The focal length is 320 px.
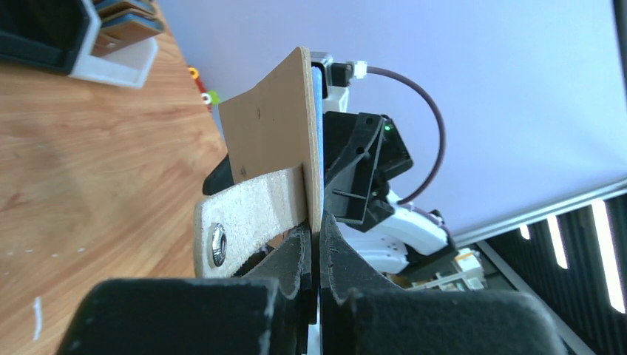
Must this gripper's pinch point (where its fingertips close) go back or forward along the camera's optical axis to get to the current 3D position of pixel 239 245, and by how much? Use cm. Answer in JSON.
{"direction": "back", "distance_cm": 5.3}

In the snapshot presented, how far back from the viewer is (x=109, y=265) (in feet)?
1.108

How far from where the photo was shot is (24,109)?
30.9 cm

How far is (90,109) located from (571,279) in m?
4.751

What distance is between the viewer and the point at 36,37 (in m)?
0.328

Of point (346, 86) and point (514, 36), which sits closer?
point (346, 86)

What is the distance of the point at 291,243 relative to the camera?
0.102 metres

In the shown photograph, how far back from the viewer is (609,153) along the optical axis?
2.563 feet

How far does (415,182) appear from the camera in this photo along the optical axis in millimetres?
822

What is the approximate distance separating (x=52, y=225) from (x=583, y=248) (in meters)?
4.322

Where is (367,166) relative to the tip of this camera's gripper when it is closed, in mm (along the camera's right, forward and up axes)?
(45, 142, 31)

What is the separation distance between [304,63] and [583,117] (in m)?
0.908

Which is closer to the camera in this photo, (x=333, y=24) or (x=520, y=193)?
(x=333, y=24)

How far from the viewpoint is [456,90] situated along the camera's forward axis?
753mm

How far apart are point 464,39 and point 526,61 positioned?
152 millimetres

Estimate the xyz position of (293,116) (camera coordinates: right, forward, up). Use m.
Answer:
(-0.011, 0.133, 0.027)

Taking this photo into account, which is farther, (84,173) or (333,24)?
(333,24)

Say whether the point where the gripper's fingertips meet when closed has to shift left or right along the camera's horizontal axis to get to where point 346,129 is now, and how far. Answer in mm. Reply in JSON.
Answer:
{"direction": "right", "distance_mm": 27}

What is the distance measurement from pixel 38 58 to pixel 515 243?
542.2 centimetres

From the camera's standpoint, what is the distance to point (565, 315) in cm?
401.4

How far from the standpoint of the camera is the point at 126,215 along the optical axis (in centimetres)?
38.5

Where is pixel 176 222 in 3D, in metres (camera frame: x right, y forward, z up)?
(-0.214, 0.476, -0.063)

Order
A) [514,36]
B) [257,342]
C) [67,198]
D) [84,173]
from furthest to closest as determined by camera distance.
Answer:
1. [514,36]
2. [84,173]
3. [67,198]
4. [257,342]

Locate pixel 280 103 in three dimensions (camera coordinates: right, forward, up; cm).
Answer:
(-1.7, 14.1, 3.4)

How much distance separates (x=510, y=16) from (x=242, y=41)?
60.6 centimetres

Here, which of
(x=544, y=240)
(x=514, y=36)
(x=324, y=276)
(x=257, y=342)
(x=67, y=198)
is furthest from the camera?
(x=544, y=240)

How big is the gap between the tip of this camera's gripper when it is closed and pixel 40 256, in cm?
27.7
